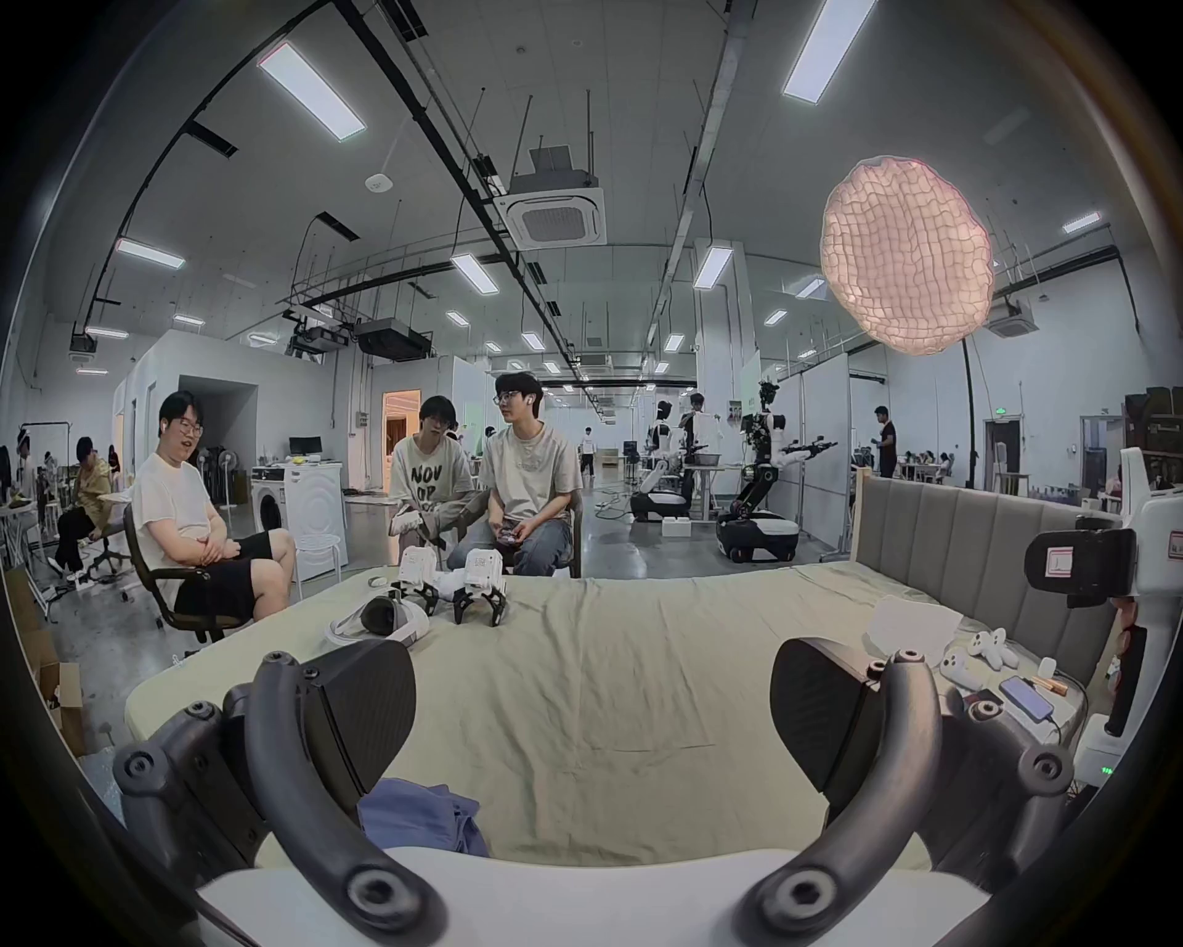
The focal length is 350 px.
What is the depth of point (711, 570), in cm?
257.1
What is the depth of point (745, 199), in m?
4.120
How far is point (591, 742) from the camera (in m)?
0.444
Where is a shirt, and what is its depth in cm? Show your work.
Location: (527, 471)
Edge pixels: (493, 488), (569, 441)
Apparent span = √((569 - 493)² + (488 - 441)²) = 89 px
Real span ≈ 43.1 cm
Depth = focal length · real span / apparent span = 350 · 43.1 / 89 = 169.5 cm
